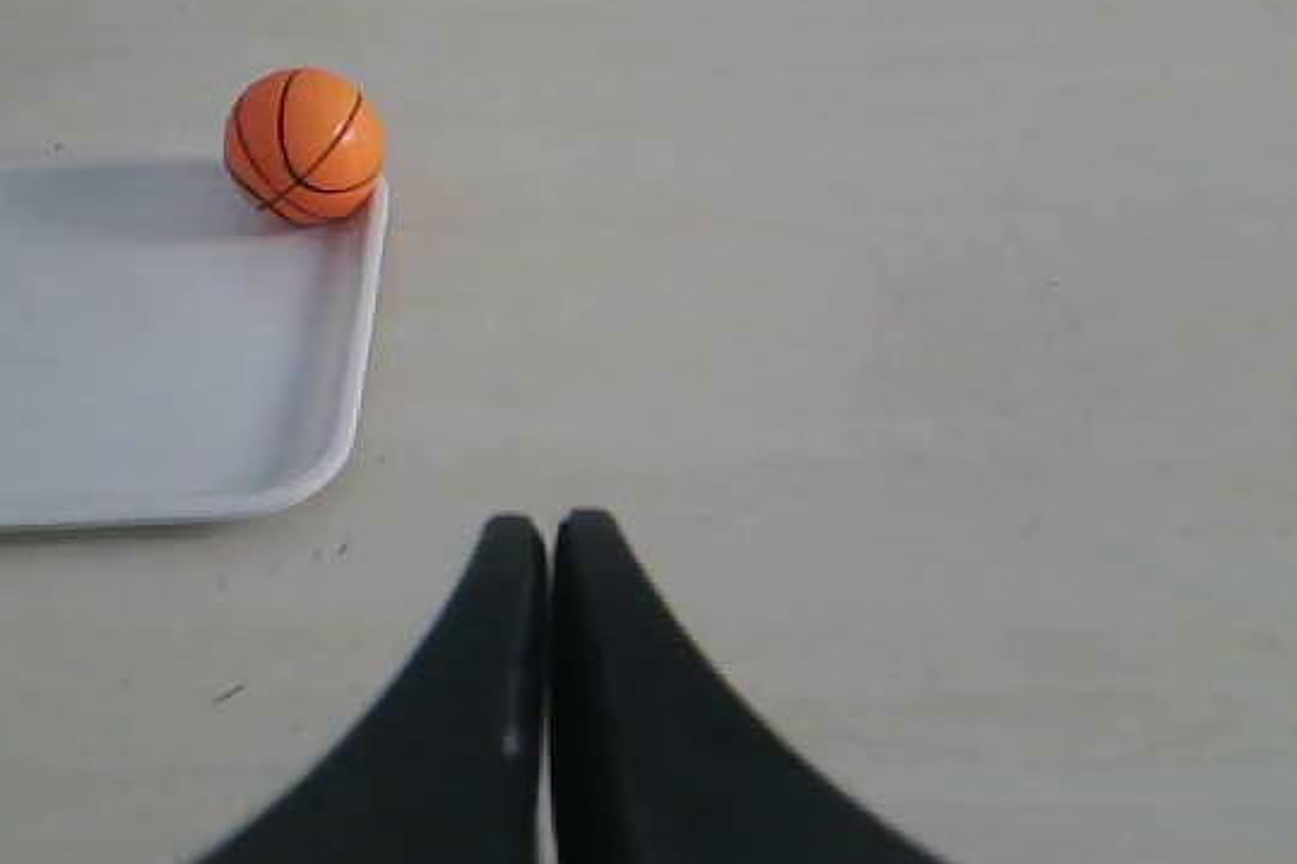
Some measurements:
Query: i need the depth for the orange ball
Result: The estimated depth of the orange ball from the camera is 0.423 metres.
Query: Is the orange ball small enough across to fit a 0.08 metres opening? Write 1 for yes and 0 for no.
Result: 1
